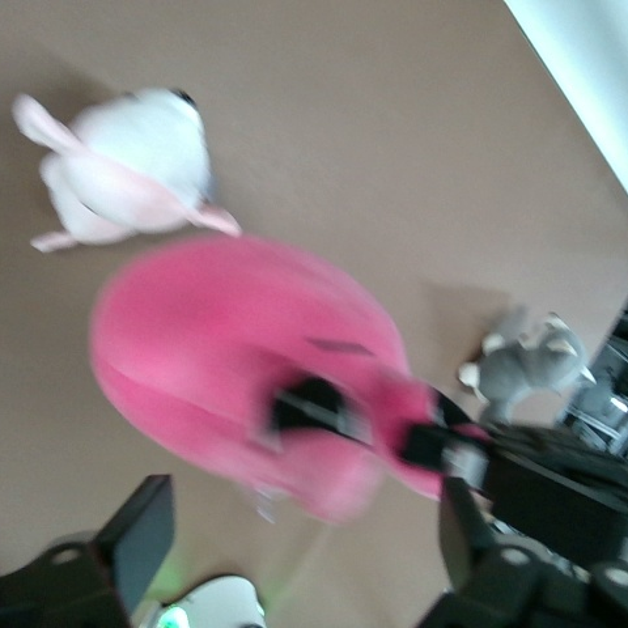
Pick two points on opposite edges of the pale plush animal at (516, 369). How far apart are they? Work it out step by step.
Real size ≈ 19.7 cm
Edge pixels: (473, 389), (580, 340)
Apparent size = √((580 - 473)² + (389 - 340)²) = 118 px
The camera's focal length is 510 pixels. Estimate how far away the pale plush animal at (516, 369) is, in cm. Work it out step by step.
Depth = focal length · real size / apparent size = 510 · 19.7 / 118 = 85.1 cm
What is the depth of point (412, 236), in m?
0.734
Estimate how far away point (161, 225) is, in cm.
39.9
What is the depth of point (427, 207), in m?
0.728
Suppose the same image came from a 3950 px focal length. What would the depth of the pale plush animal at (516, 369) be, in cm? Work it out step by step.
Depth = focal length · real size / apparent size = 3950 · 19.7 / 118 = 659.4 cm
